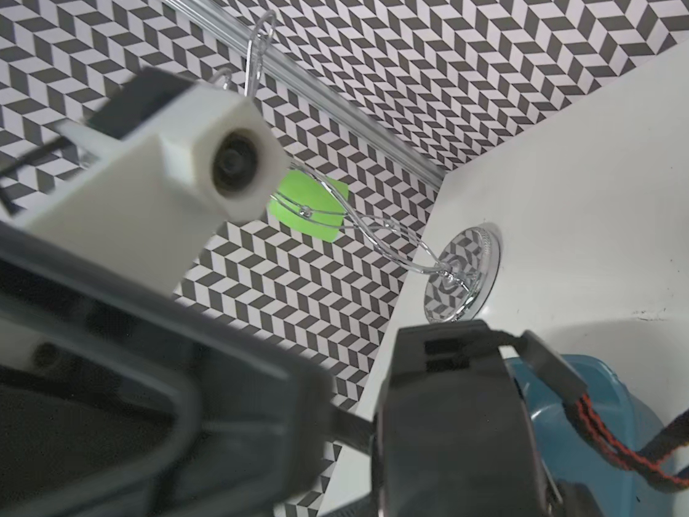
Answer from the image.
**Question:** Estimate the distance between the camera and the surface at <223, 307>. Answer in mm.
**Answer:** 675 mm.

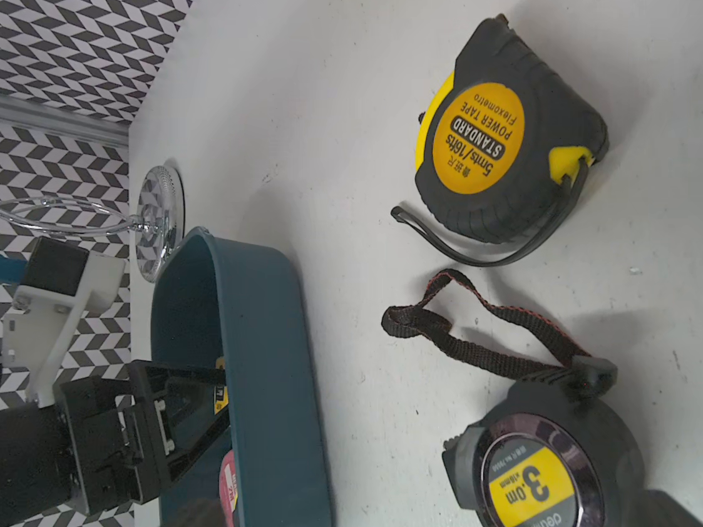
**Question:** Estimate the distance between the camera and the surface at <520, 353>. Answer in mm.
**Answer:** 173 mm.

